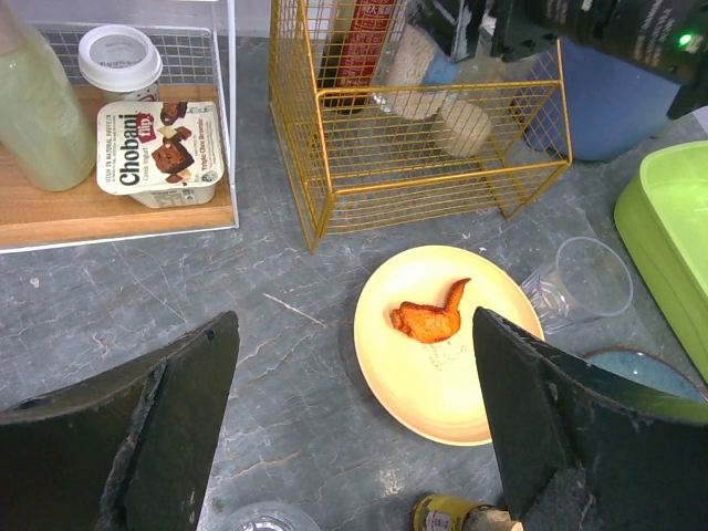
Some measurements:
Question: Would a small rightward shift of the gripper, as seen by the wrist camera, take it away from or toward the chicken wing?
Answer: Toward

Question: Counting everything to the gripper's right as seen by the camera, is the chicken wing one of the things counted?
Answer: Yes

